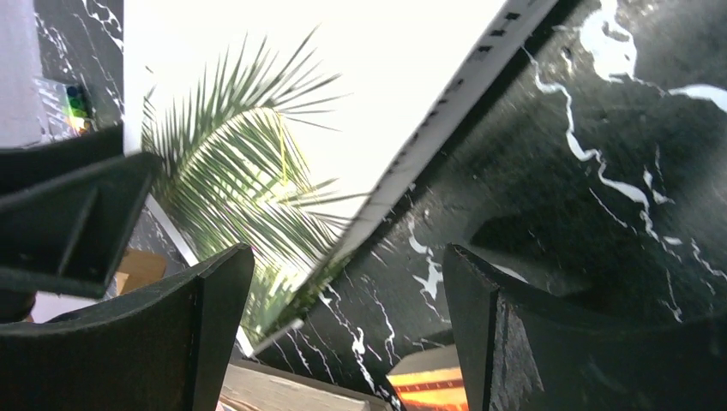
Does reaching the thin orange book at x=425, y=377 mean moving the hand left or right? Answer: right
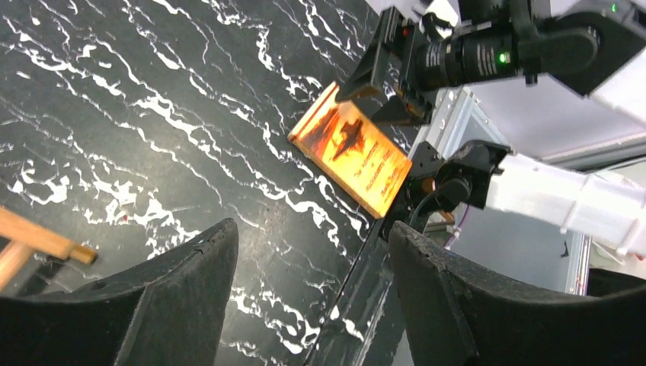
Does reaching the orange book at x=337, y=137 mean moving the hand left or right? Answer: right
